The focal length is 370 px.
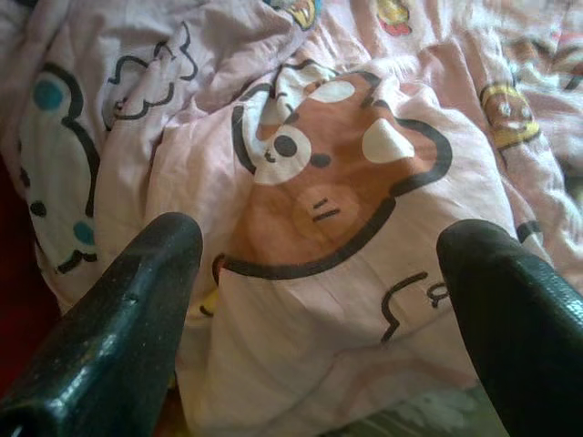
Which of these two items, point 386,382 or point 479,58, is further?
point 479,58

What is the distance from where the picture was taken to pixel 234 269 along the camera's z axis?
265 millimetres

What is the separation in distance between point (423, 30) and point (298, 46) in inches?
9.41

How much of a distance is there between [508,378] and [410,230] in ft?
0.55

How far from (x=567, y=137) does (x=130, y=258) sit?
413 mm

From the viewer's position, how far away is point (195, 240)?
0.10 m

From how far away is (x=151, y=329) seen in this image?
0.223ft

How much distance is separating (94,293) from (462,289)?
8.0cm

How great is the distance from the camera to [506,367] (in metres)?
0.07

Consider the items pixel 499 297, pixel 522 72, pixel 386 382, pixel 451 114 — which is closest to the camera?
pixel 499 297

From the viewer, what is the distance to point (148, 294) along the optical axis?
0.07m

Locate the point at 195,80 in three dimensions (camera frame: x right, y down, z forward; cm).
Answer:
(-9.5, -13.3, 35.1)

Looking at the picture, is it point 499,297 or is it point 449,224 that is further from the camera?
point 449,224

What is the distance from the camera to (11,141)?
0.36 m

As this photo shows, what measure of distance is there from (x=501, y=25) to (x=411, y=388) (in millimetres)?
593

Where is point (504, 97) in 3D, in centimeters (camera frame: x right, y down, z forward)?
(20.6, -11.8, 35.3)

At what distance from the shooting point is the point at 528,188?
315 millimetres

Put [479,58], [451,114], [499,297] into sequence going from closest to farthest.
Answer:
[499,297] < [451,114] < [479,58]

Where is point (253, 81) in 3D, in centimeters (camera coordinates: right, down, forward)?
(-4.2, -14.1, 37.5)

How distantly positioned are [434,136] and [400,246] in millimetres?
95

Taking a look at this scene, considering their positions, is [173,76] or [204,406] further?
[173,76]

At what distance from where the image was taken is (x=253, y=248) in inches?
10.24

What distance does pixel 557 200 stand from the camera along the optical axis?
0.31m
